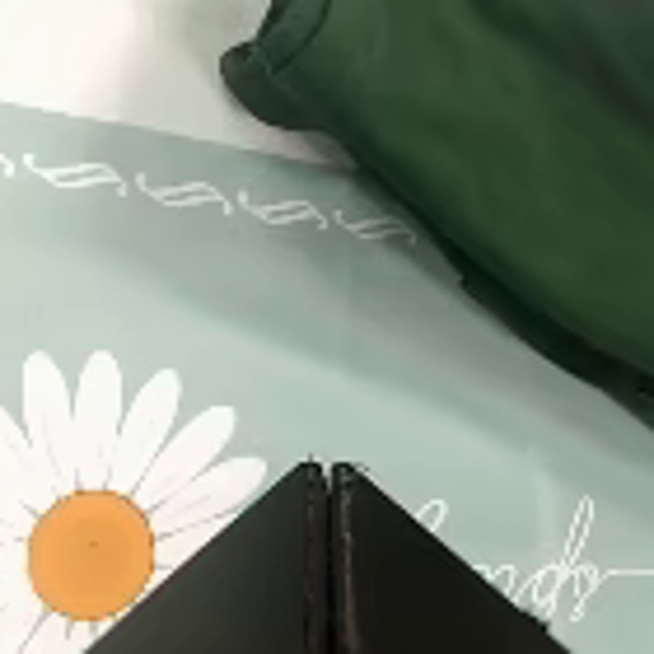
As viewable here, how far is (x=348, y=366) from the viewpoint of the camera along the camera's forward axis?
0.38 meters

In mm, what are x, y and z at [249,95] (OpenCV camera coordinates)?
(-25, -76, 371)

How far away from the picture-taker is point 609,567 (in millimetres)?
417

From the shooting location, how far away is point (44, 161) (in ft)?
1.11

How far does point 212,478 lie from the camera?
35.1 centimetres

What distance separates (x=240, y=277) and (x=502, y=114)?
100 mm

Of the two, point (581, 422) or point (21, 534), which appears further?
point (581, 422)

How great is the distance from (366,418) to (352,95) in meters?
0.11

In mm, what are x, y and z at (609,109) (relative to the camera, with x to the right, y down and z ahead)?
(93, -72, 368)

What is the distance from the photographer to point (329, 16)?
0.33 m

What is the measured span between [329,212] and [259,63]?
55mm

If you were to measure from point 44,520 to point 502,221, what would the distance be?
173 mm

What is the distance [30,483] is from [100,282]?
0.06 metres

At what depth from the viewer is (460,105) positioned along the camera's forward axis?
359mm

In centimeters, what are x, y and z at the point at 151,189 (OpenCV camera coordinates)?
(-5.5, -4.3, 35.3)

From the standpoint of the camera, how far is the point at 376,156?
36.3 cm

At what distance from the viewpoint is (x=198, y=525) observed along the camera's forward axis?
346 mm

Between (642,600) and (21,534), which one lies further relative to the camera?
(642,600)

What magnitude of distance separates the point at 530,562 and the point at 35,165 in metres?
0.22

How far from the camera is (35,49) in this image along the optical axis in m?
0.34
